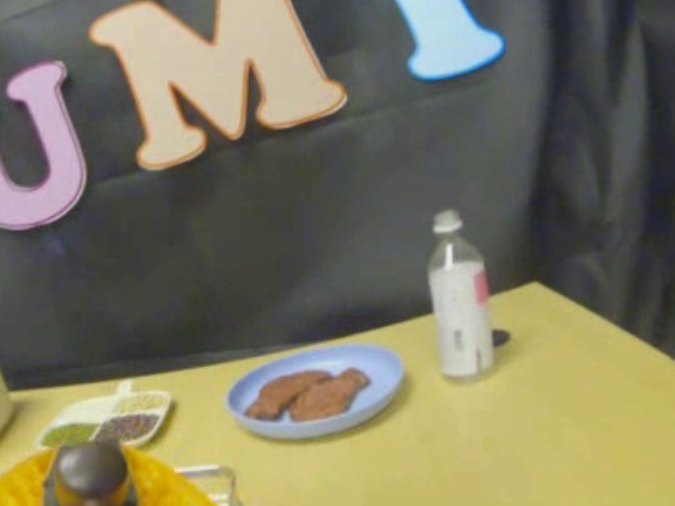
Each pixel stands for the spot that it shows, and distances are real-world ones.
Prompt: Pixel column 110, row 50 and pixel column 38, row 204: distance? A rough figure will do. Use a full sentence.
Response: Pixel column 110, row 50 and pixel column 38, row 204 are 35 centimetres apart.

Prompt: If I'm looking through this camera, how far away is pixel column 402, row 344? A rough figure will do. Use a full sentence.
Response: Pixel column 402, row 344 has a depth from the camera of 71 centimetres.

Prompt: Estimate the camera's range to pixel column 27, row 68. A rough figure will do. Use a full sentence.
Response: Pixel column 27, row 68 is at a depth of 81 centimetres.

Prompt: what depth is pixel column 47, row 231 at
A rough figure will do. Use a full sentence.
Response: From the lens, pixel column 47, row 231 is about 87 centimetres away.

